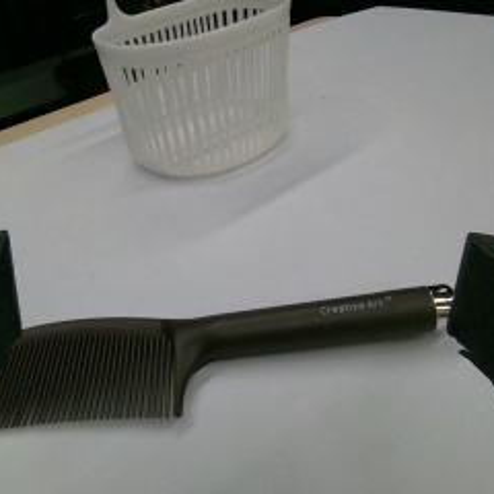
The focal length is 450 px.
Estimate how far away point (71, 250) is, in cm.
26.8
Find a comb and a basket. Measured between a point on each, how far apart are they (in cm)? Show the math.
Comb: pixel (93, 369), depth ≈ 18.7 cm
Basket: pixel (194, 54), depth ≈ 25.4 cm
Difference in the image plane ≈ 16.6 cm
Depth difference = 25.4 − 18.7 = 6.7 cm
Total distance = √(difference in the image plane² + depth difference²) = √(16.6² + 6.7²) = 17.9 cm
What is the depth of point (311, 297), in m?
0.21
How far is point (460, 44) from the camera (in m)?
0.46
